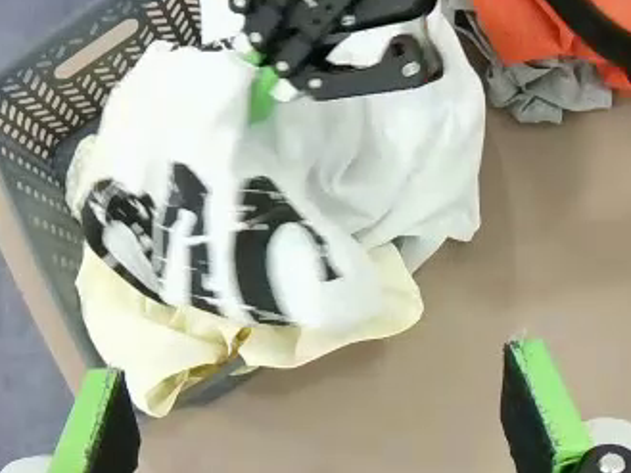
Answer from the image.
3D distance between pixel <68, 276> and the basket at pixel <89, 64>: 19.0 cm
viewer distance to pixel <142, 311>: 45.5 cm
the basket at pixel <89, 64> z-depth: 55.7 cm
viewer distance to pixel <68, 276>: 48.9 cm
pixel <480, 406> depth estimate: 52.5 cm
pixel <493, 418> depth (from camera): 52.2 cm
depth reading for pixel <595, 238>: 54.3 cm
